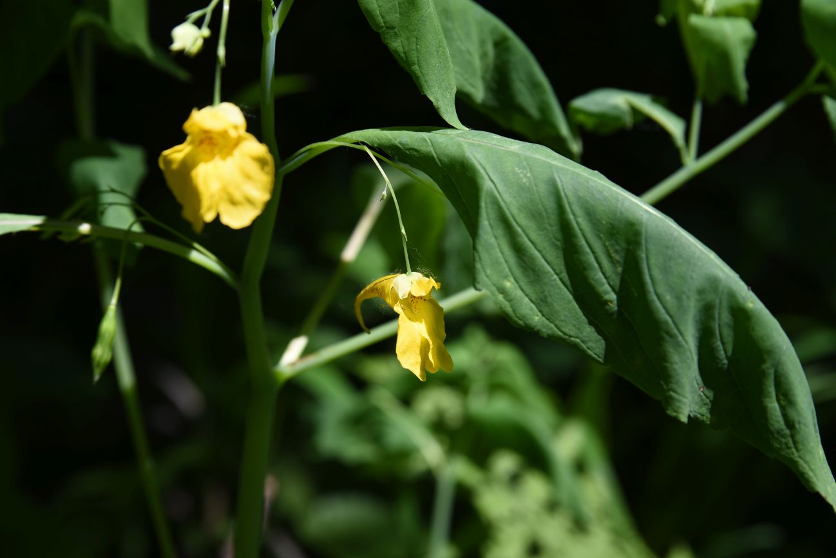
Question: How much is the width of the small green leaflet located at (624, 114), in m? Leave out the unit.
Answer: 0.012

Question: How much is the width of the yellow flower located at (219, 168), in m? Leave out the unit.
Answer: 0.030

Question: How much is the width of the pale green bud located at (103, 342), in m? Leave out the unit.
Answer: 0.004

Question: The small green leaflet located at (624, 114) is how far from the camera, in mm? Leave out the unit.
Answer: 383

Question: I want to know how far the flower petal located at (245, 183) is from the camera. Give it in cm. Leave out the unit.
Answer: 29.8

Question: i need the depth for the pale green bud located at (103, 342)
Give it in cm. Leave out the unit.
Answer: 32.6

